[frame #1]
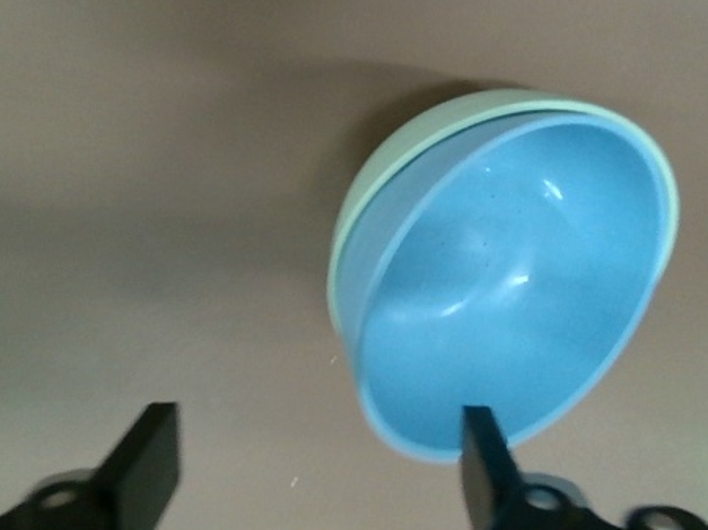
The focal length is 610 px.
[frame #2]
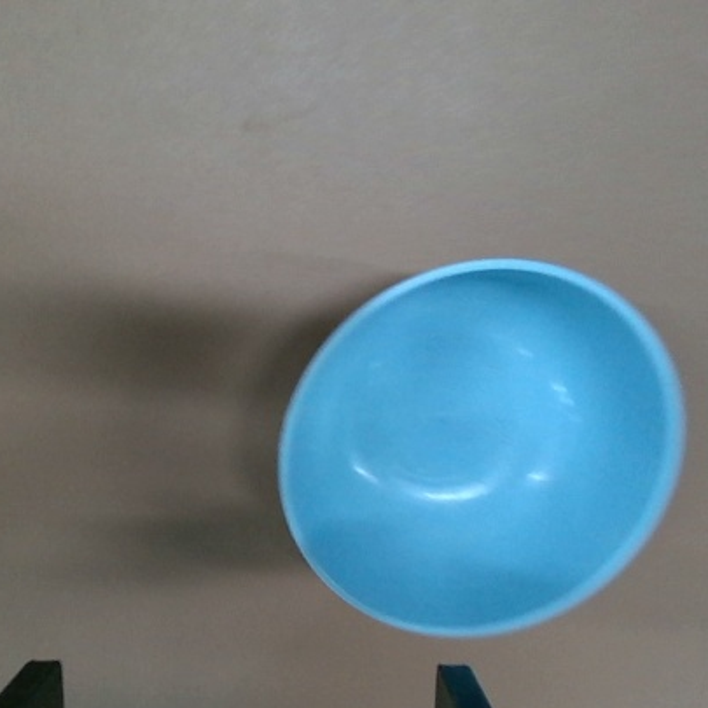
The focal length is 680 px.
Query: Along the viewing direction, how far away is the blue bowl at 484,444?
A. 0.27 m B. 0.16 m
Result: A
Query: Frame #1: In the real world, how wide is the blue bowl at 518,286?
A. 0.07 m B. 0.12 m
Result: B
